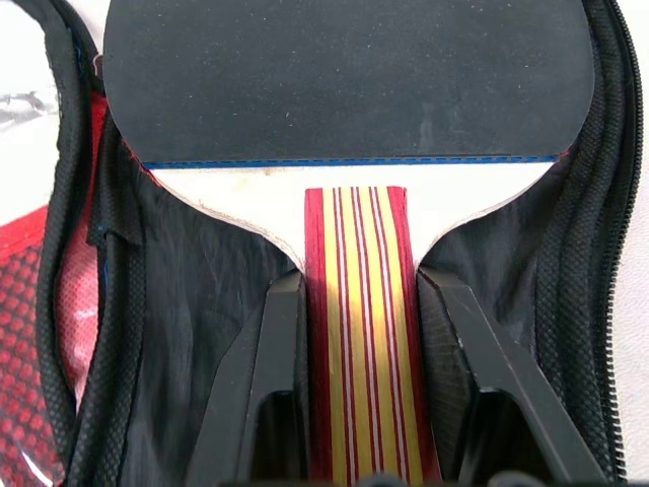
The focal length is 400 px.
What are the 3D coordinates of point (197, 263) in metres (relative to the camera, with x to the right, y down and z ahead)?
(-0.036, 0.006, 0.119)

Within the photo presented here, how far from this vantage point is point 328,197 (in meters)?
0.10

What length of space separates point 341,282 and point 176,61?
0.245ft

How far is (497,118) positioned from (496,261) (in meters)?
0.04

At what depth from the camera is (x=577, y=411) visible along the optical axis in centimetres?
10.3

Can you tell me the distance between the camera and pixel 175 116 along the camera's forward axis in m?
0.10

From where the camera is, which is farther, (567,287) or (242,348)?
(567,287)

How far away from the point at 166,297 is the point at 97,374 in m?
0.03

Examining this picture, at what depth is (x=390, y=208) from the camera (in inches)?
3.79

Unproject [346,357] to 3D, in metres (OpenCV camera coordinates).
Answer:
(0.005, 0.022, 0.078)

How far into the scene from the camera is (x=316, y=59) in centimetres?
10.7

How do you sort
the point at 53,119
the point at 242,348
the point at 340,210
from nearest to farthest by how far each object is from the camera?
the point at 242,348 → the point at 340,210 → the point at 53,119

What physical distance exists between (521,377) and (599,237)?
8.5 cm

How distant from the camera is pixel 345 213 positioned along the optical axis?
0.10 metres

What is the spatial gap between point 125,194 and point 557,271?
0.14 meters

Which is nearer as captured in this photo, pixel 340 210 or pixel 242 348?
pixel 242 348

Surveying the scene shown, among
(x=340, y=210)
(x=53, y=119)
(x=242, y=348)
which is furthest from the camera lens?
(x=53, y=119)

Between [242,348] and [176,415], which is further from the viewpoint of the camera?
[176,415]

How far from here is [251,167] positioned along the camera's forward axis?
0.10 metres

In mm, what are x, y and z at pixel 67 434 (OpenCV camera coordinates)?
(-65, 50, 102)

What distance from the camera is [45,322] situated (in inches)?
4.43

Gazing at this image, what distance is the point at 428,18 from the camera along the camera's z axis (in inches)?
4.33

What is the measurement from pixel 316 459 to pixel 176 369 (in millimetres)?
51
